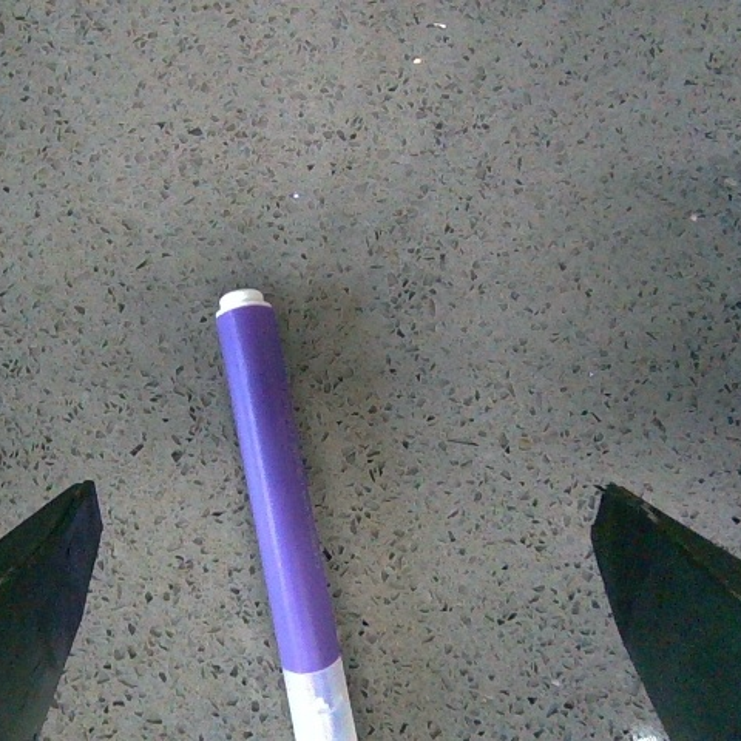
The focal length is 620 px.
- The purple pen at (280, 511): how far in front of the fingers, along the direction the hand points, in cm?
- Along the gripper's pointing direction, the purple pen at (280, 511) lies ahead of the fingertips by 3.9 cm.
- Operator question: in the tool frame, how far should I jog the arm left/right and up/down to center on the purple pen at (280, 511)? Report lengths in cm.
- The in-plane displacement from the gripper axis to the purple pen at (280, 511) amounts to 1.0 cm to the left and 3.6 cm down.
